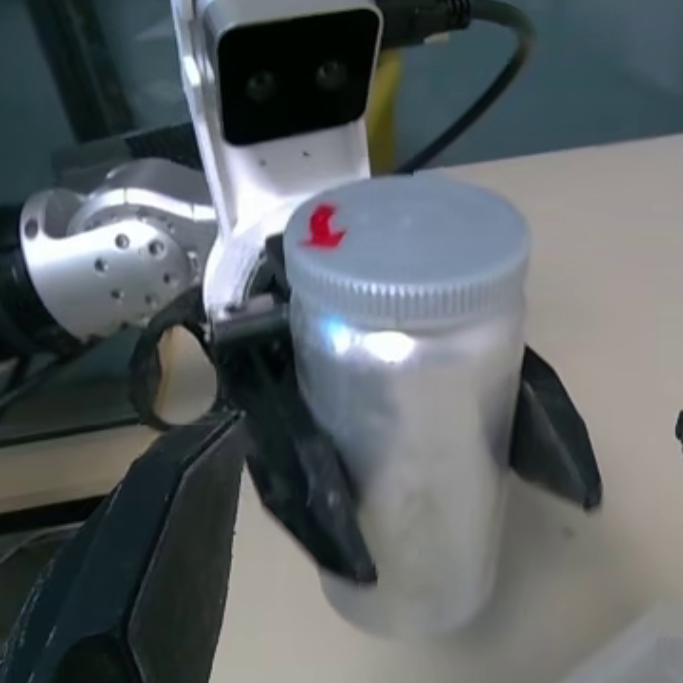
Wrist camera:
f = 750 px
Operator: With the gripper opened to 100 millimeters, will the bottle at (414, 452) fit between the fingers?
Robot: yes
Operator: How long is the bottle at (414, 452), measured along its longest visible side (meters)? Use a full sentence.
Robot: Judging from the image, the bottle at (414, 452) is about 0.118 meters long.
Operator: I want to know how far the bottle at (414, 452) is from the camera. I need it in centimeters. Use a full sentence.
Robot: The bottle at (414, 452) is at a depth of 16.8 centimeters.
